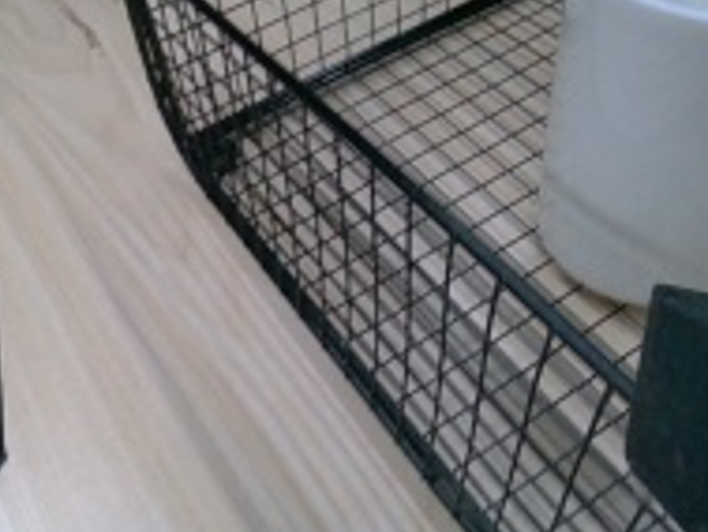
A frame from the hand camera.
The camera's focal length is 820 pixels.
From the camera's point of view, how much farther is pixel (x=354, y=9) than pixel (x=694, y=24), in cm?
20.4
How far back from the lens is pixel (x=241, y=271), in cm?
28.6
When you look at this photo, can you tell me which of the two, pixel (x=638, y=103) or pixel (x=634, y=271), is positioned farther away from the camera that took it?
pixel (x=634, y=271)
